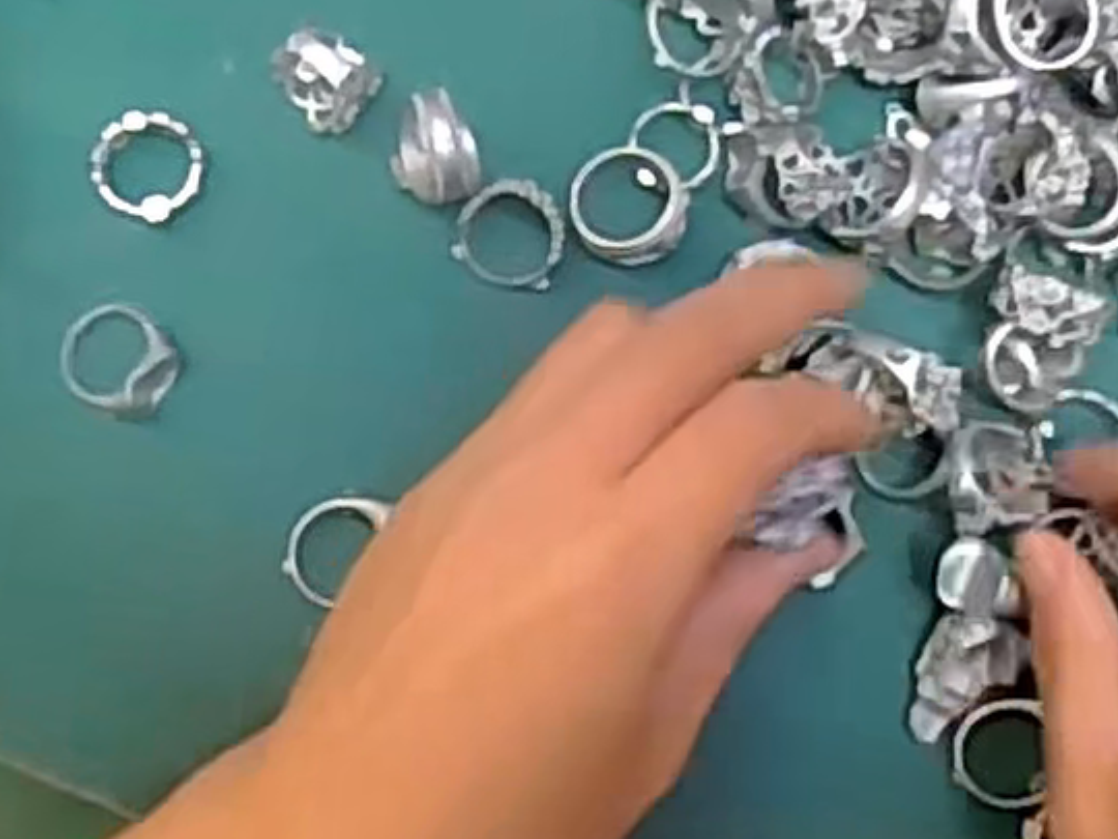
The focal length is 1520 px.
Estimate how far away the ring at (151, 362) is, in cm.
32.4
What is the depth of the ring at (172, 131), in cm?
32.8
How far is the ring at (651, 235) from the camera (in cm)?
32.8
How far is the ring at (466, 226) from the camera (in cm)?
32.8
